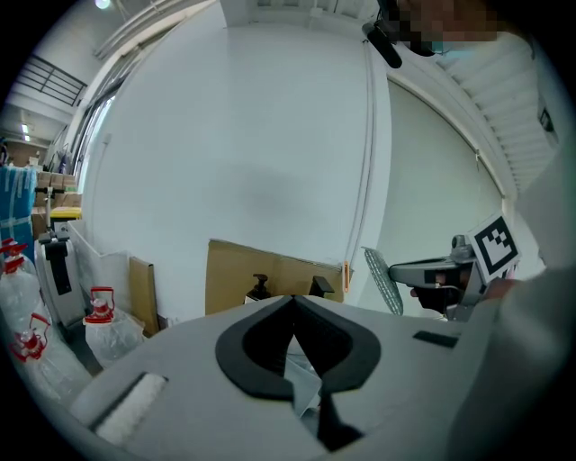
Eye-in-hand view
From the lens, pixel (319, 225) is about 540 mm away.
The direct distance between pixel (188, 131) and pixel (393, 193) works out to 1118 mm.
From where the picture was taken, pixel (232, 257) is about 522 mm away.
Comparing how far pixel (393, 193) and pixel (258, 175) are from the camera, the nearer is pixel (258, 175).
